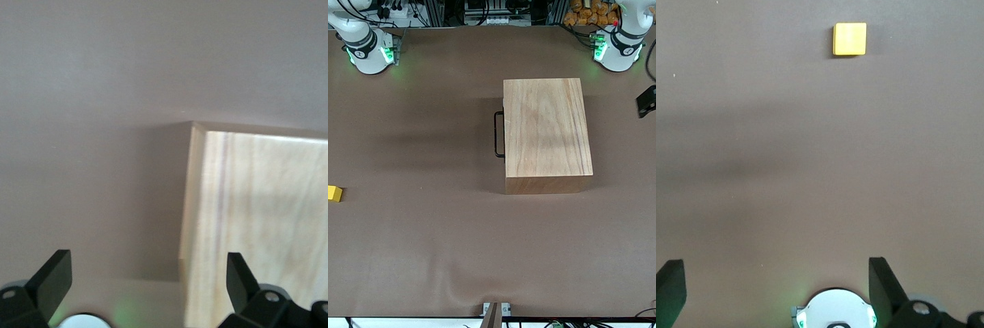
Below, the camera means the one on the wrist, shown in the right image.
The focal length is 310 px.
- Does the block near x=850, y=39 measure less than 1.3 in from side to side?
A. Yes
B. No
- B
